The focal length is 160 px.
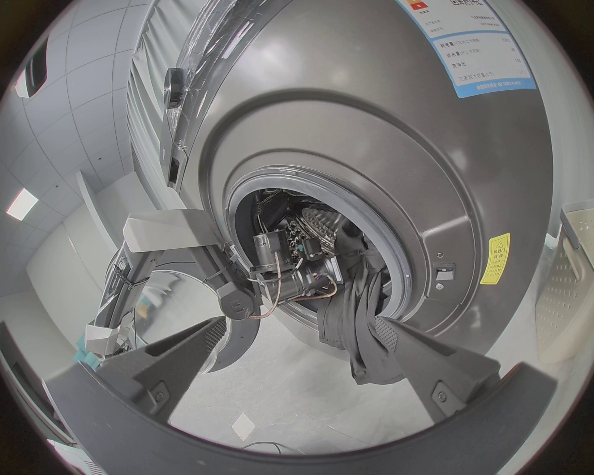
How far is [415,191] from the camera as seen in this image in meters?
0.10

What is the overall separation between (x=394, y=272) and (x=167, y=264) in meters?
0.43

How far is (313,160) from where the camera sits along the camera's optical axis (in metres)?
0.13

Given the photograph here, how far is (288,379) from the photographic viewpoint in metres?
0.50

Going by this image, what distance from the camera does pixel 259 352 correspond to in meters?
0.69

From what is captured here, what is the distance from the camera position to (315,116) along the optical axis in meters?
0.10

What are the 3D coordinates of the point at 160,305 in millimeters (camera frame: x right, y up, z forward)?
(-347, -174, 311)

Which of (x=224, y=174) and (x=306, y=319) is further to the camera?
(x=306, y=319)

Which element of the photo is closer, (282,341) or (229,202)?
(229,202)

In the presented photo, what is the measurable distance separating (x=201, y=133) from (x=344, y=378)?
724 millimetres

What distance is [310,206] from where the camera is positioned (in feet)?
1.84

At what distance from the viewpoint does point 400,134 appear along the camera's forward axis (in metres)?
0.08

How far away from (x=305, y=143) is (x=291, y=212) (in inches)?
18.81

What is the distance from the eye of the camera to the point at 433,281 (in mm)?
130

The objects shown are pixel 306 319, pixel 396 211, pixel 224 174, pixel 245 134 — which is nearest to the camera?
pixel 396 211

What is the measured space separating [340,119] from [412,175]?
64 millimetres

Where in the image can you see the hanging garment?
(362, 346)

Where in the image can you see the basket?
(568, 290)

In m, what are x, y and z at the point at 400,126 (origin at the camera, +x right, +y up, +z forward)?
(0.065, 0.069, 0.078)
